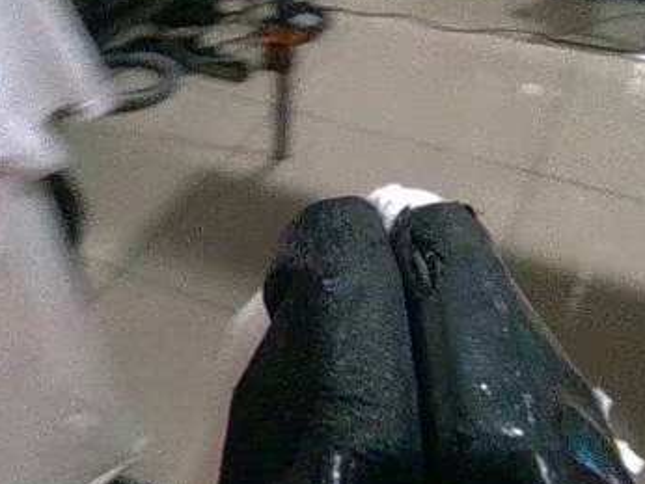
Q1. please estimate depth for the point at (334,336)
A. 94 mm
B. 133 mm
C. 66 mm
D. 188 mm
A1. C.

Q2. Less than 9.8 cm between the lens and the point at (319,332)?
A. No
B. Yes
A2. B.

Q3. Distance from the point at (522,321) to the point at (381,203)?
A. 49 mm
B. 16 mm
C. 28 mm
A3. C.

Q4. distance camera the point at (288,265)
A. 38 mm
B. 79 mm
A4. B.

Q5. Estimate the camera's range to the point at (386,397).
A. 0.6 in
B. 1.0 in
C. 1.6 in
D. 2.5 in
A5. D.

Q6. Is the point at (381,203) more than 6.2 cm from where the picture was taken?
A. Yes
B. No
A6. A.

